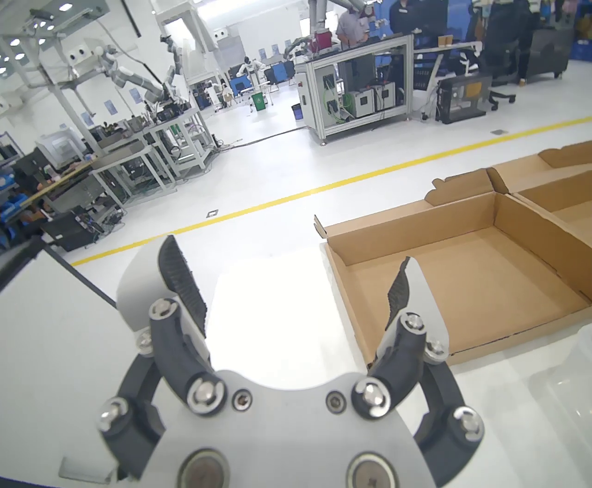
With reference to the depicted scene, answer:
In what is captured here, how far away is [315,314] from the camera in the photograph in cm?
36.9

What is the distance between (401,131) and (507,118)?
42.92 inches

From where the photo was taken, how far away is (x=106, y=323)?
1.589ft

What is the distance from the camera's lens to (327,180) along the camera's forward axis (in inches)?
84.02

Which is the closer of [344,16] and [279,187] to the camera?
[279,187]

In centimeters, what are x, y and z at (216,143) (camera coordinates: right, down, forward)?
(-134.7, -196.1, 410.6)

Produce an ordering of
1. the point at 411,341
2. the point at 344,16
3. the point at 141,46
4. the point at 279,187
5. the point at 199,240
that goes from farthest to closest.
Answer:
1. the point at 141,46
2. the point at 344,16
3. the point at 279,187
4. the point at 199,240
5. the point at 411,341

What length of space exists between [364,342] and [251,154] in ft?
11.600

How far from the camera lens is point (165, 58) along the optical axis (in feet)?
12.995

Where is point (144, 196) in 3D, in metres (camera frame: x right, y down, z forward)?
(-2.208, -0.773, 3.310)

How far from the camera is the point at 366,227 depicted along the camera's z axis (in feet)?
1.304

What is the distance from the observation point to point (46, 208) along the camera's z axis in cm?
264.4

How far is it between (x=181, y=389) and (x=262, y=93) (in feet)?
22.584

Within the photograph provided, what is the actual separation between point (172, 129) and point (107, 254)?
2278 millimetres

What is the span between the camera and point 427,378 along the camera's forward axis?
0.076m

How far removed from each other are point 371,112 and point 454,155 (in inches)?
50.38

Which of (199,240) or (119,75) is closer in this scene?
(199,240)

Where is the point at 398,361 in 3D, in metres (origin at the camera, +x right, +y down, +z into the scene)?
(0.037, 0.038, 0.072)

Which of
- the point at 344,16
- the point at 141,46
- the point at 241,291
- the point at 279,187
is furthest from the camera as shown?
the point at 141,46

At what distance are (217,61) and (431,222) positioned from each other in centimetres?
761.5

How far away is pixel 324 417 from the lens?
0.182 feet

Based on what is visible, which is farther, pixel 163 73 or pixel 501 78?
pixel 163 73

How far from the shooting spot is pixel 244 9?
472.5cm
